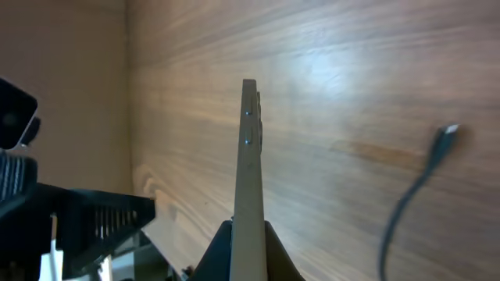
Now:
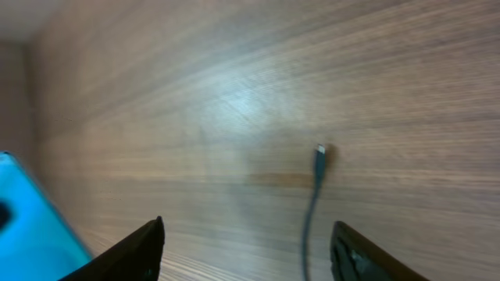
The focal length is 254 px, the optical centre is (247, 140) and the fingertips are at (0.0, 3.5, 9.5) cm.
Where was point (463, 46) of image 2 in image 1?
out of view
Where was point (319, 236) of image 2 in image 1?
[411, 227]
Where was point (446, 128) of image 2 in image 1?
out of view
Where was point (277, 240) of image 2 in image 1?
[358, 218]
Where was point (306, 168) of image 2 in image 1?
[417, 147]
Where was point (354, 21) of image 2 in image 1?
out of view
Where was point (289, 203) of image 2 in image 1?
[384, 182]
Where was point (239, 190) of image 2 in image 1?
[323, 154]
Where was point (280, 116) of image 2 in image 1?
[393, 80]
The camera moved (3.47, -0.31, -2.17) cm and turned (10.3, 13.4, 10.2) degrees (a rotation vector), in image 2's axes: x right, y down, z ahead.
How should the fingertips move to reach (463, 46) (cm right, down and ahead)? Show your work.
Match in image 1: out of view, so can't triangulate
Depth by eye ≈ 18.8 cm
Right of the camera ≈ 16.2 cm
Down from the camera ≈ -7.0 cm
Offset = (right, down, depth) - fingertips = (16.2, -7.0, 18.8) - (0.0, 3.5, 9.5) = (16.2, -10.5, 9.3) cm
Would the fingertips close on that exact spot? no
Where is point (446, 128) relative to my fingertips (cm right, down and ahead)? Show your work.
Match in image 1: out of view, so can't triangulate
Depth by eye ≈ 19.7 cm
Right of the camera ≈ 15.6 cm
Down from the camera ≈ -0.9 cm
Offset = (right, down, depth) - fingertips = (15.6, -0.9, 19.7) - (0.0, 3.5, 9.5) = (15.6, -4.4, 10.2) cm
Would the fingertips close on that exact spot? no
